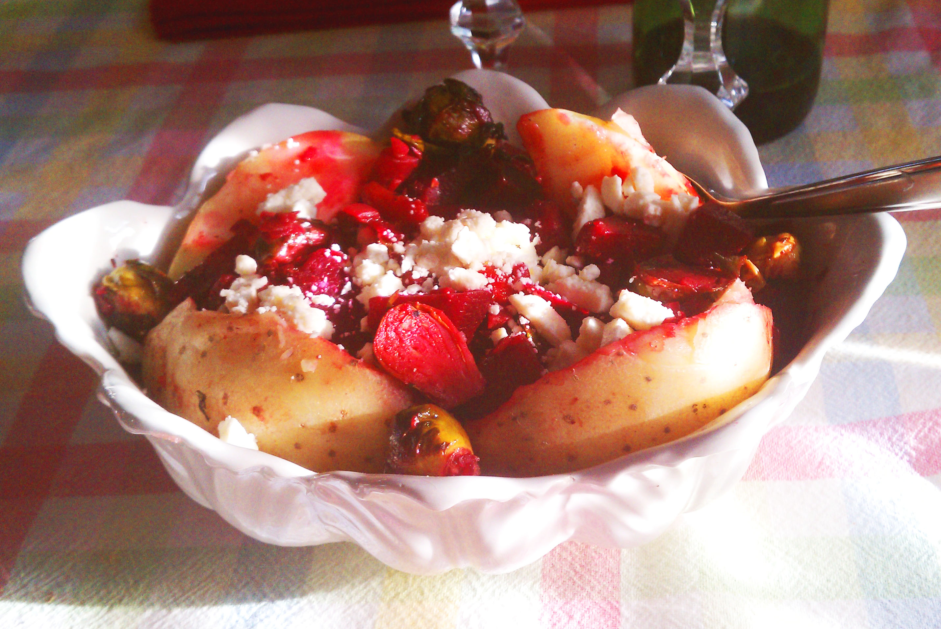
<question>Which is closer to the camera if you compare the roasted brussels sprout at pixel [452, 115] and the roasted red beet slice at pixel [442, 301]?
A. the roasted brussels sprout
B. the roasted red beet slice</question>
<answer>B</answer>
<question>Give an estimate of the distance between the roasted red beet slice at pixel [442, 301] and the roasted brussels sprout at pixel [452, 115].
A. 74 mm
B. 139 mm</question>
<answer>A</answer>
